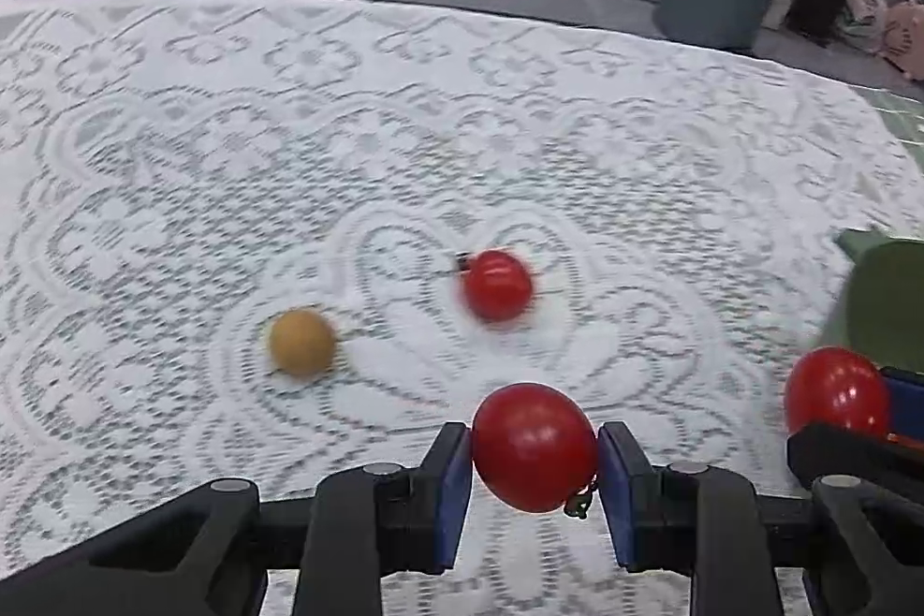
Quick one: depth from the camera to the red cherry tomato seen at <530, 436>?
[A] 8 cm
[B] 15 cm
B
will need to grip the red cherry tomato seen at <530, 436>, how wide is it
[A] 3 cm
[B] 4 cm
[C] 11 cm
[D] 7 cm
A
